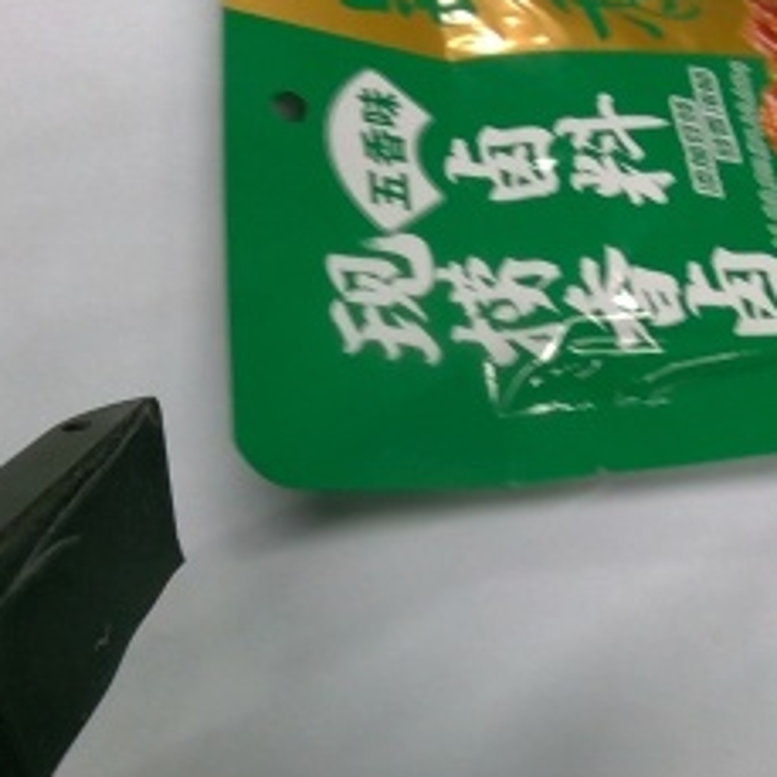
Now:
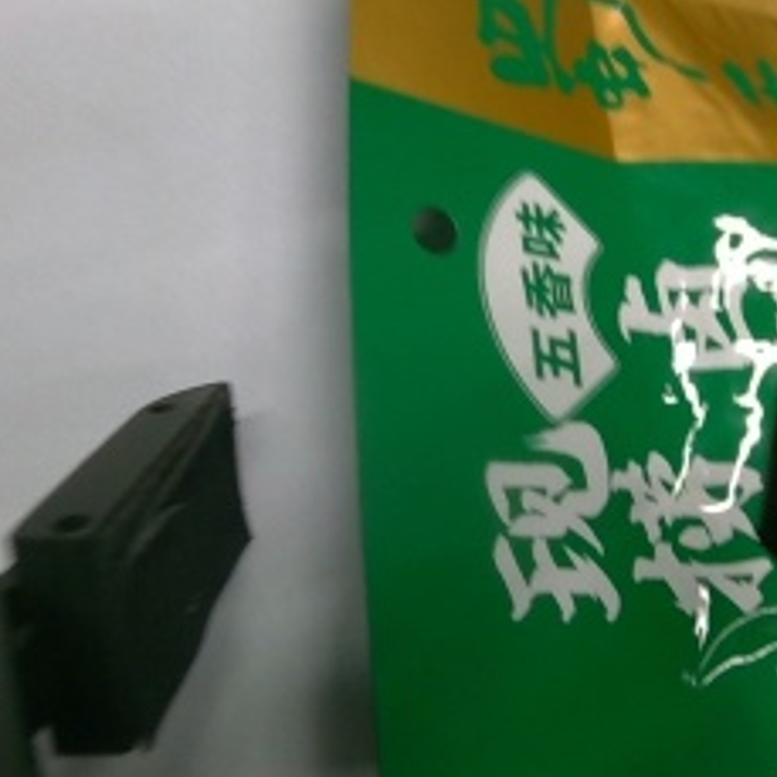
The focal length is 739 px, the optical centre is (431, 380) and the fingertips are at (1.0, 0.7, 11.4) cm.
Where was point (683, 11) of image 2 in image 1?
out of view
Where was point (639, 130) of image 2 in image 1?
[467, 38]
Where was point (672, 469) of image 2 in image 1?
[489, 269]
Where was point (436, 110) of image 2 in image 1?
[291, 28]
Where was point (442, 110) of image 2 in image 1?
[298, 27]
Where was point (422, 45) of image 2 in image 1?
out of view
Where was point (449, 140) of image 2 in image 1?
[303, 48]
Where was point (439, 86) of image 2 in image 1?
[295, 11]
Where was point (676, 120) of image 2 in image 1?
[498, 27]
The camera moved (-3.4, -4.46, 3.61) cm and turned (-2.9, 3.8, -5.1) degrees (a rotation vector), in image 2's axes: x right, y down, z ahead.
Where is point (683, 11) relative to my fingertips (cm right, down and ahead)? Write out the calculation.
Match in image 1: out of view, so can't triangulate
Estimated depth ≈ 14.5 cm
Right of the camera = (x - centre x) · depth / focal length = (683 - 431) · 14.5 / 739 = 4.9 cm
Down from the camera = (y - centre y) · depth / focal length = (11 - 380) · 14.5 / 739 = -7.2 cm
From the fingertips = (right, down, depth) - fingertips = (4.9, -7.2, 14.5) - (1.0, 0.7, 11.4) = (3.9, -7.9, 3.1) cm
Is that point where the fingertips would close? no
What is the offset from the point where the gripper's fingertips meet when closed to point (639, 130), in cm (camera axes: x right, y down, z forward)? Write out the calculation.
Match in image 1: (467, 38)
Lens distortion: small
With the camera's turn undone = (467, 38) rotated by (2.9, -3.8, 5.1) degrees = (451, -5)
Shift in x = 451 - 639 = -188 px
Pixels from centre = 451 - 431 = 20 px
Depth = (focal length · move right - pixels from centre · move ahead) / shift = (739 · (-3.4) - 20 · 3.61) / (-188) = (-2512.6 - 72.2) / (-188) = -2584.8 / (-188) = 13.7 cm
Right of the camera = (x - centre x) · depth / focal length = (639 - 431) · 13.7 / 739 = 3.9 cm
Down from the camera = (y - centre y) · depth / focal length = (130 - 380) · 13.7 / 739 = -4.6 cm
From the fingertips = (right, down, depth) - fingertips = (3.9, -4.6, 13.7) - (1.0, 0.7, 11.4) = (2.9, -5.3, 2.3) cm
Is that point where the fingertips would close? no
